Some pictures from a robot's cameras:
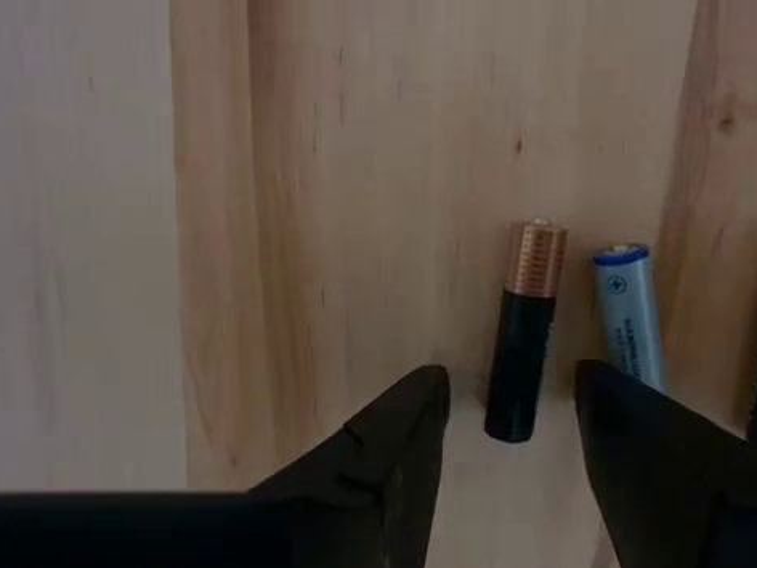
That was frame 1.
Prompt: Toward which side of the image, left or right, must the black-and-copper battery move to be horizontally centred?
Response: left

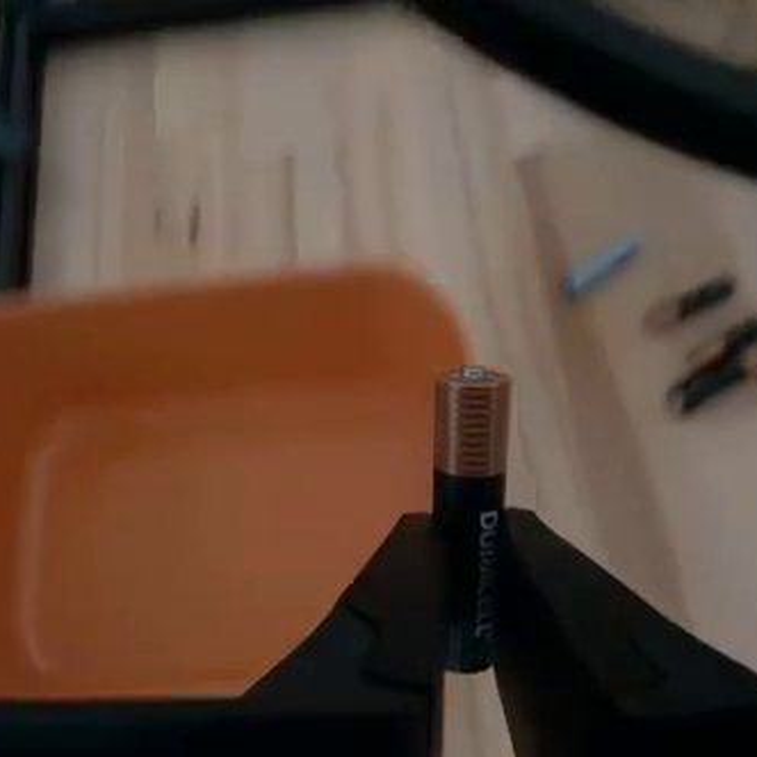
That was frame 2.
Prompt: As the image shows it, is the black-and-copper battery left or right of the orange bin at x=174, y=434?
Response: right

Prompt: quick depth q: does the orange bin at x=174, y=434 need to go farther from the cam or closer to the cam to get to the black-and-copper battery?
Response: closer

